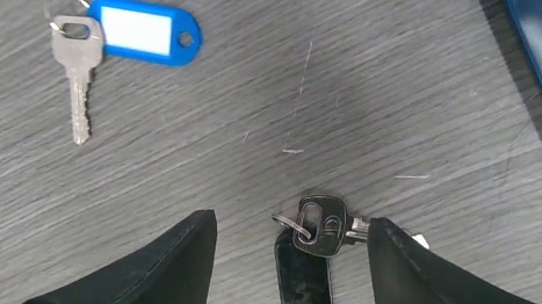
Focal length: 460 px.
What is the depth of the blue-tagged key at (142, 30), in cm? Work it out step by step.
Physical span ≈ 4.1 cm
Edges: (101, 23), (201, 41)
Span in pixels = √((201 − 101)² + (41 − 23)²) = 102 px
Distance = focal length × physical span / span in pixels = 460 × 4.1 / 102 = 18.5 cm
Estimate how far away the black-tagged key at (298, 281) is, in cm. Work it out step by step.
Physical span ≈ 2.1 cm
Edges: (279, 283), (329, 278)
Span in pixels = √((329 − 279)² + (283 − 278)²) = 50 px
Distance = focal length × physical span / span in pixels = 460 × 2.1 / 50 = 19.3 cm
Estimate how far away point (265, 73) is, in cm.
17.4
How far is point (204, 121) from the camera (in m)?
0.183
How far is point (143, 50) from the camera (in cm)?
17.8
